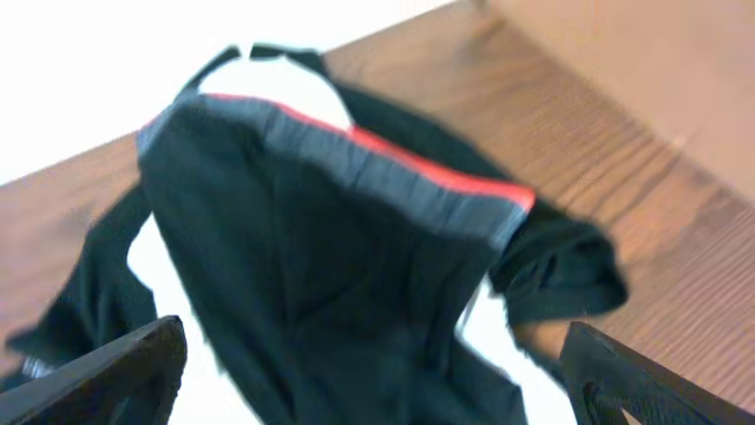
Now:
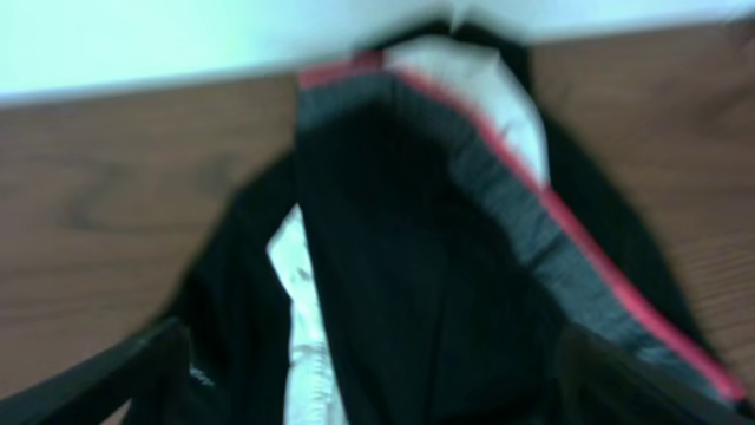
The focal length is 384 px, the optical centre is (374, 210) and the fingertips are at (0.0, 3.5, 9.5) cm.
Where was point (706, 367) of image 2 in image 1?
[503, 193]
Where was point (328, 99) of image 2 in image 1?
[156, 127]
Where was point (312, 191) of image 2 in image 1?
[158, 195]
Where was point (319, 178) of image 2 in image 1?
[162, 184]
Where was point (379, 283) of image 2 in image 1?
[224, 238]
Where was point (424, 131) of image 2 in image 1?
[230, 118]
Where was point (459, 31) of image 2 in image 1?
[251, 52]
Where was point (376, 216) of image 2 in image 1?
[213, 191]
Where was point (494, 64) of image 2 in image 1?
[288, 65]
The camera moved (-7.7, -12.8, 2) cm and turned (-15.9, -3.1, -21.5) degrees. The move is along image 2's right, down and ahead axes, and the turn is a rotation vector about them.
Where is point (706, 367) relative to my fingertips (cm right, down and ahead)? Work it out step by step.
Match in image 1: (503, 193)
Lens distortion: small
With the camera's turn undone = (503, 193) rotated by (15.9, 3.1, 21.5) degrees = (549, 140)
Disparity in y = 140 − 367 = -227 px
Pixels from centre = 140 − 210 = -70 px
Depth = (focal length × move down − pixels from centre × move ahead) ÷ disparity = (384 × (-12.8) − (-70) × 2) ÷ (-227) = (-4915.2 − (-140)) ÷ (-227) = -4775.2 ÷ (-227) = 21.0 cm
Right of the camera ≈ 18.4 cm
Down from the camera ≈ 8.7 cm
From the fingertips = (right, down, depth) − fingertips = (18.4, 8.7, 21.0) − (0.0, 3.5, 9.5) = (18.4, 5.2, 11.5) cm
Between the fingers? no
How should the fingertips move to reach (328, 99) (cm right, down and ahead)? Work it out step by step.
Match in image 1: (156, 127)
Lens distortion: small
With the camera's turn undone = (156, 127) rotated by (15.9, 3.1, 21.5) degrees = (226, -71)
Disparity in y = -71 − 99 = -170 px
Pixels from centre = -71 − 210 = -281 px
Depth = (focal length × move down − pixels from centre × move ahead) ÷ disparity = (384 × (-12.8) − (-281) × 2) ÷ (-170) = (-4915.2 − (-562)) ÷ (-170) = -4353.2 ÷ (-170) = 25.6 cm
Right of the camera = (x − centre x) × depth ÷ focal length = (328 − 374) × 25.6 ÷ 384 = -3.1 cm
Down from the camera = (y − centre y) × depth ÷ focal length = (99 − 210) × 25.6 ÷ 384 = -7.4 cm
From the fingertips = (right, down, depth) − fingertips = (-3.1, -7.4, 25.6) − (0.0, 3.5, 9.5) = (-3.1, -10.9, 16.1) cm
Between the fingers? no
